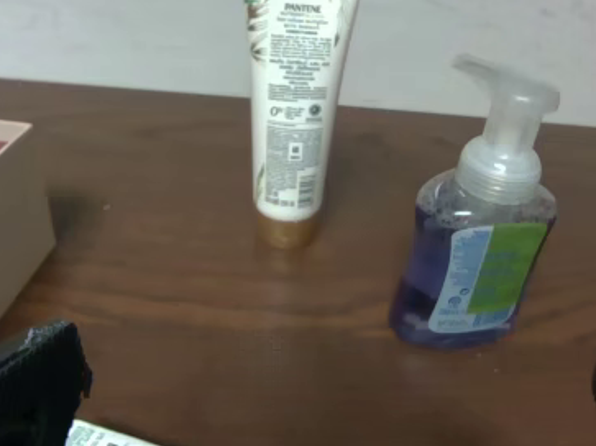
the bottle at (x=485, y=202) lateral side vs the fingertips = Right.
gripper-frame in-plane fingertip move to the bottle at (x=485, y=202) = Right 77 millimeters; down 55 millimeters.
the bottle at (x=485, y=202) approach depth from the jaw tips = 170 millimeters.
